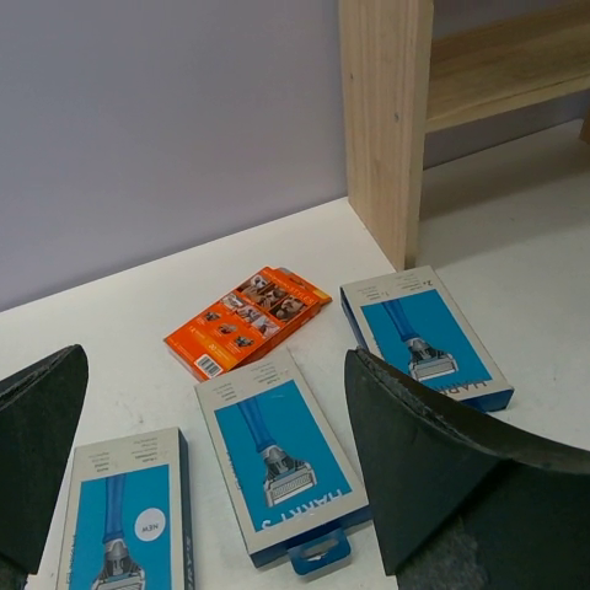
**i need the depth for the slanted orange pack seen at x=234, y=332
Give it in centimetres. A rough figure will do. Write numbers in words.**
fifty-eight centimetres

